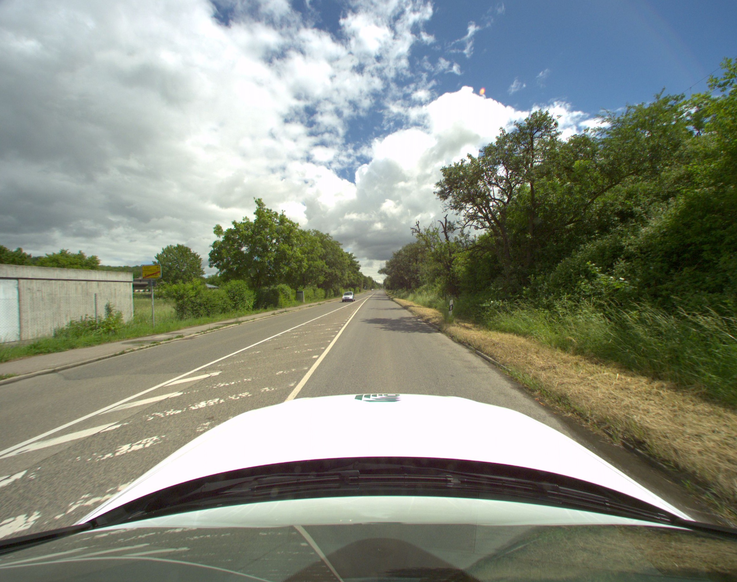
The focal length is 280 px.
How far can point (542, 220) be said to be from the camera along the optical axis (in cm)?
1340

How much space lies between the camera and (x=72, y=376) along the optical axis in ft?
19.2

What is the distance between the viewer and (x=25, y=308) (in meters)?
11.6

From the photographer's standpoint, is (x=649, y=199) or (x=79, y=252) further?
(x=79, y=252)

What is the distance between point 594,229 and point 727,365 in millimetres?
12071

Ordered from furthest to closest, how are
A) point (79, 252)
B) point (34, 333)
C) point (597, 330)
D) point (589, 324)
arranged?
point (79, 252) → point (34, 333) → point (589, 324) → point (597, 330)

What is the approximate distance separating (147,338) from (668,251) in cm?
1725

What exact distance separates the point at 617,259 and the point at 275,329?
1265 centimetres

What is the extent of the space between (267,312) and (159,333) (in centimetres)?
1150

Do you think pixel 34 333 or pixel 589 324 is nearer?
pixel 589 324

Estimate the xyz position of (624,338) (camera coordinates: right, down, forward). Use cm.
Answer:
(492, 94, 541)

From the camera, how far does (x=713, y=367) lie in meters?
3.80

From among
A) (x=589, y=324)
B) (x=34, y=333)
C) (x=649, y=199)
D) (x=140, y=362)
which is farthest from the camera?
(x=34, y=333)

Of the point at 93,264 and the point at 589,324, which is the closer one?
the point at 589,324

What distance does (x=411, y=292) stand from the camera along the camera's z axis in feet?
155

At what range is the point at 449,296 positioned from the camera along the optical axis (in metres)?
22.0

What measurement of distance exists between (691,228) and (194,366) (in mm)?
11090

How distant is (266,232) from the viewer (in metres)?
24.7

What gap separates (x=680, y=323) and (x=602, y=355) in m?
1.55

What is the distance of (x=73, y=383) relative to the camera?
17.3 feet

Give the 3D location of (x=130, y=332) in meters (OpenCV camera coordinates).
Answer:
(-9.96, 1.73, 11.28)

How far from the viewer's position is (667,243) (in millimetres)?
6433

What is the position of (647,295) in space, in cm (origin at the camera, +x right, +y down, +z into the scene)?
(649, 13, 653)
